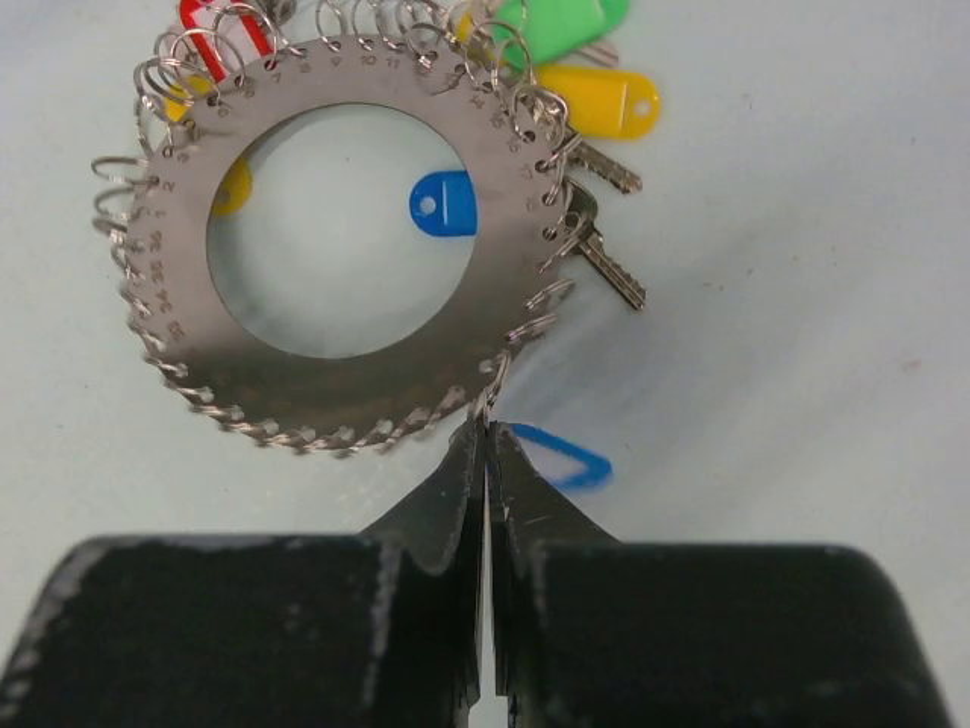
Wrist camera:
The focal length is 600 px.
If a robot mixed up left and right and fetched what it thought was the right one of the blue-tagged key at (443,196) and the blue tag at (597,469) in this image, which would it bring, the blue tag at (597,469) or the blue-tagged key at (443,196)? the blue-tagged key
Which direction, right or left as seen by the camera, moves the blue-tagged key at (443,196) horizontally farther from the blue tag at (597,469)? left
